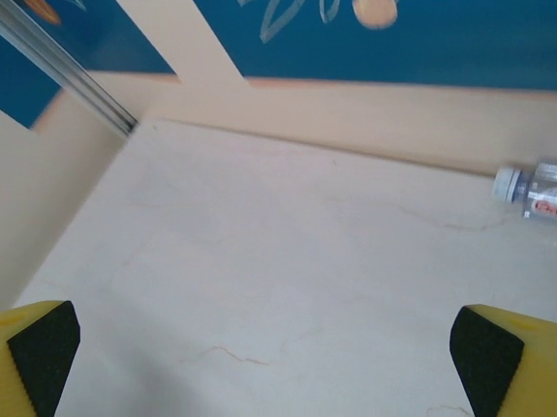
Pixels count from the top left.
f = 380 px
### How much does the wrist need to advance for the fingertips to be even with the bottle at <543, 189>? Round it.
9 in.

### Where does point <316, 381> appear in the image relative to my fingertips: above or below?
Below.

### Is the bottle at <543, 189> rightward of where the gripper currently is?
Yes.

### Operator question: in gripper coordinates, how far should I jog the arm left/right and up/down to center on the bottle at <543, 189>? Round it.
10 in right / 3 in down.

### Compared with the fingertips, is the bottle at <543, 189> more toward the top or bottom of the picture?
Top.

